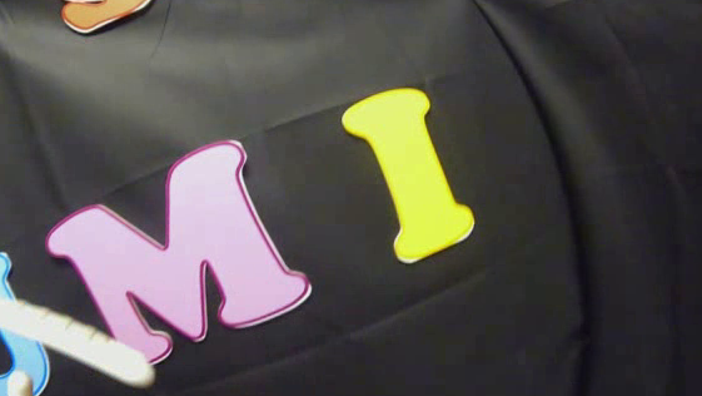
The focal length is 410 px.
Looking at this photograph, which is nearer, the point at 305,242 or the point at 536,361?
the point at 305,242

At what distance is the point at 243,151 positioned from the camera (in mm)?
579

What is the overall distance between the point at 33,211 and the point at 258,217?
36.3 centimetres

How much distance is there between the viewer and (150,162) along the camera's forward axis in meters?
0.543

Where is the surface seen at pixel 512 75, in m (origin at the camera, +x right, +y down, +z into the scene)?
(0.352, -0.293, 0.757)

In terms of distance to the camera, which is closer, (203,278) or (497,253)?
(203,278)

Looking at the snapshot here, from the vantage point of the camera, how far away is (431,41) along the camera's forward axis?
2.344ft

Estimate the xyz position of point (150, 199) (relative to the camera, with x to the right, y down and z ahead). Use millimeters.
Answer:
(-289, -3, 532)

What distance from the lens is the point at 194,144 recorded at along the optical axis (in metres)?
0.565

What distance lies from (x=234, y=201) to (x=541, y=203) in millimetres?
577

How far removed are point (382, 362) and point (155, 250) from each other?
16.26 inches

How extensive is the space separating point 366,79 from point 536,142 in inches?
14.51

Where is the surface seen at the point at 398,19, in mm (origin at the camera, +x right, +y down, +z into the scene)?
(117, -389, 707)

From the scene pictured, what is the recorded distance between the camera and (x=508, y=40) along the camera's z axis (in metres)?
0.746

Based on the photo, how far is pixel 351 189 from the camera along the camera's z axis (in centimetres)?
62.0

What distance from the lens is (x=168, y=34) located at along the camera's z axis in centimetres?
58.6

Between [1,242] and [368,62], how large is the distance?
0.706m

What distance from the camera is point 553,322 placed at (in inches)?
29.01

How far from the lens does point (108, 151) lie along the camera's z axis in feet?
1.733

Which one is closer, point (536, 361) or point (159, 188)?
point (159, 188)

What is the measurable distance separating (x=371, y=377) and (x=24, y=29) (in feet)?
3.149
